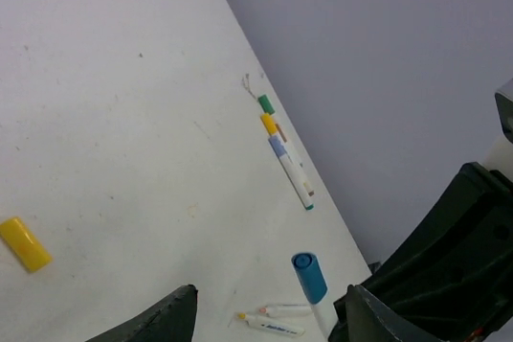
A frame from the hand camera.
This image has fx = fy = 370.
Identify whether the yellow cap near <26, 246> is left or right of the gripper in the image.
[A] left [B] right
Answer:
A
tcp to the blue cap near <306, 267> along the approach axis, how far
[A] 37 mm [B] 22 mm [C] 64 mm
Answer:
B
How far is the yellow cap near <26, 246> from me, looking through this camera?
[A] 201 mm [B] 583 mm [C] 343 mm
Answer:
A
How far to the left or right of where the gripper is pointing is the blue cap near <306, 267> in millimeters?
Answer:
Right by 13 mm.
